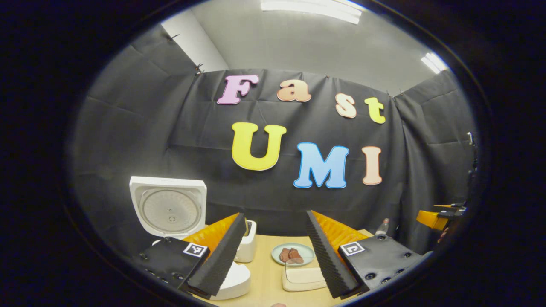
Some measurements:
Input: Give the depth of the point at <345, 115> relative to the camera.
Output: 90.9 cm.
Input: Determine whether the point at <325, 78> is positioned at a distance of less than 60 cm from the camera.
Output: Nope.
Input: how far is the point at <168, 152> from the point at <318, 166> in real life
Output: 112.5 cm.
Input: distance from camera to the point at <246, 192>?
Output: 85.4 cm.
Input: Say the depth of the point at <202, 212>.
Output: 41.3 cm.
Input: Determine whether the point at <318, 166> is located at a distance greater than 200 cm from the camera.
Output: Nope.
